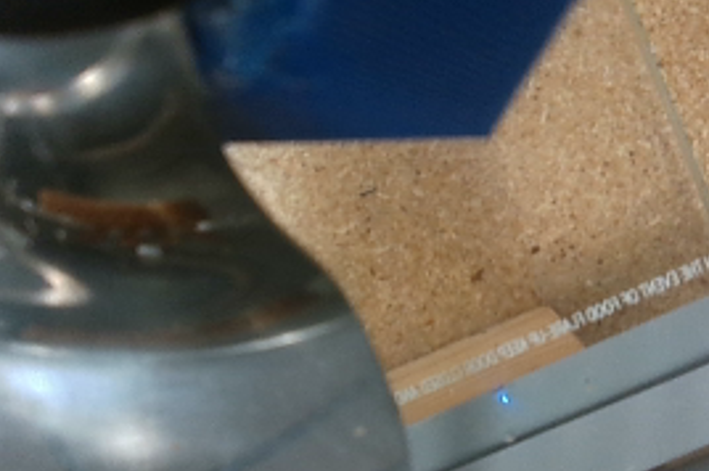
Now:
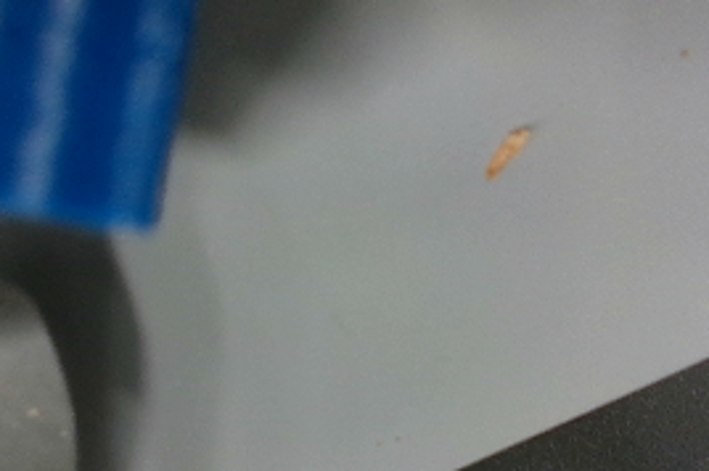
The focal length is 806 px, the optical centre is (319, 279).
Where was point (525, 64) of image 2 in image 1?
out of view
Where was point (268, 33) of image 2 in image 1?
out of view
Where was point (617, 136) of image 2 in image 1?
out of view
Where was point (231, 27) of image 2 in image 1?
out of view
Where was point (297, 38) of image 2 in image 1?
out of view
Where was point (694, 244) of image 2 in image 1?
out of view
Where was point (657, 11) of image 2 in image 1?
out of view
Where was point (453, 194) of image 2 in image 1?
out of view
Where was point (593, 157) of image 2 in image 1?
out of view
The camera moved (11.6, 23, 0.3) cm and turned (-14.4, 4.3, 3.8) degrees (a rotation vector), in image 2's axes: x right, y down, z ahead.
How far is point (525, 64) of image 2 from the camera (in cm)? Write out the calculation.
Same point in image 1: out of view, so can't triangulate
Estimated depth ~ 8.2 cm
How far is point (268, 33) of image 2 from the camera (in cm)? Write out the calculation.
Same point in image 1: out of view, so can't triangulate
Estimated depth ~ 7.7 cm
